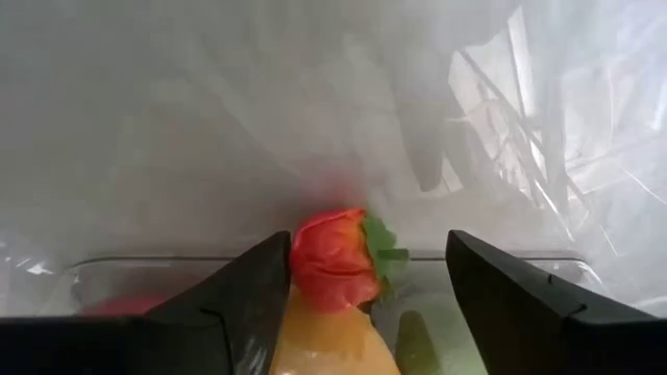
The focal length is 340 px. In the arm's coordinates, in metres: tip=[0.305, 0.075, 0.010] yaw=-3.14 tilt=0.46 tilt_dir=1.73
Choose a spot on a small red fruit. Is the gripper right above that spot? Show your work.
Small red fruit: pixel (332, 259)
Spot straight below the gripper: (372, 248)
Gap right in the image: about -0.013 m
Gap up in the image: about 0.010 m (measured parallel to the ground, though from here the point appears below the landing spot)
Image right, in the arm's axes = (cos(yaw), sin(yaw)) = (cos(-3.14), sin(-3.14)) = (-1.000, -0.002)
Image up, in the arm's axes = (-sin(yaw), cos(yaw)) = (0.002, -1.000)
Move = gap right * image right + gap up * image up = -0.013 * (-1.000, -0.002) + 0.010 * (0.002, -1.000) = (0.013, -0.010) m
Target = tip + move = (0.305, 0.075) + (0.013, -0.010) = (0.318, 0.065) m
Length of the move = sqrt(0.013^2 + (-0.010)^2) = 0.016 m
Lined up (within 0.02 m)? 0.016 < 0.02, so yes
